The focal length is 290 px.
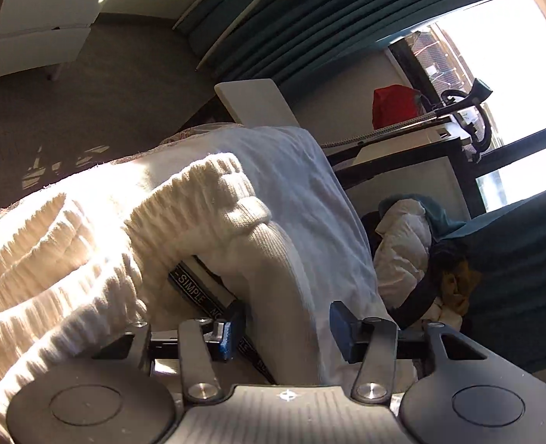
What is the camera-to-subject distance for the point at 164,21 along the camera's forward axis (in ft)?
4.158

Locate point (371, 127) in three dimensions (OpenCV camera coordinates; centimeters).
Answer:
(47.0, -46.2, 129.7)

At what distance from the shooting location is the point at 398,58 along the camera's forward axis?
1.159m

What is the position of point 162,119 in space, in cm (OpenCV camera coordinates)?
(-47.7, -44.2, 112.2)

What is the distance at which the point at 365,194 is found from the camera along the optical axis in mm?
1422

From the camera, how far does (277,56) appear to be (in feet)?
4.237

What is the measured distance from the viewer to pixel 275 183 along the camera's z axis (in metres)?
0.320

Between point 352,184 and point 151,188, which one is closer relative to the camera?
point 151,188

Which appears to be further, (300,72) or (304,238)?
(300,72)

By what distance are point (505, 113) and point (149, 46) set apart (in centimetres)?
189.3

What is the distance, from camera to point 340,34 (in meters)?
1.110

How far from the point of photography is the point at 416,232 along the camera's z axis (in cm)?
103.5

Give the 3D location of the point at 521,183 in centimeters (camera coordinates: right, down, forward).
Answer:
(135.6, -23.6, 113.6)

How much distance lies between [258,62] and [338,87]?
0.439m

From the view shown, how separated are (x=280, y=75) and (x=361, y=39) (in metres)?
0.447

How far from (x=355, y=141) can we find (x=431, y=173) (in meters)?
0.521

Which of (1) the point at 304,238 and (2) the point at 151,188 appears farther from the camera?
(1) the point at 304,238

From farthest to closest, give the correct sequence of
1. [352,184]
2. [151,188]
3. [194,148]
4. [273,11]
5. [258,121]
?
[273,11] > [258,121] > [352,184] > [194,148] > [151,188]

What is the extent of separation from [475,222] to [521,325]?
34.33 inches

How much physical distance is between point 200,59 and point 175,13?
1.113ft

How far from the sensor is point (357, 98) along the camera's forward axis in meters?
1.283

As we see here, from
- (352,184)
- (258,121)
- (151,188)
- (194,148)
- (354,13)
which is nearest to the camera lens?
(151,188)

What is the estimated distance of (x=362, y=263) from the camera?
41.4cm
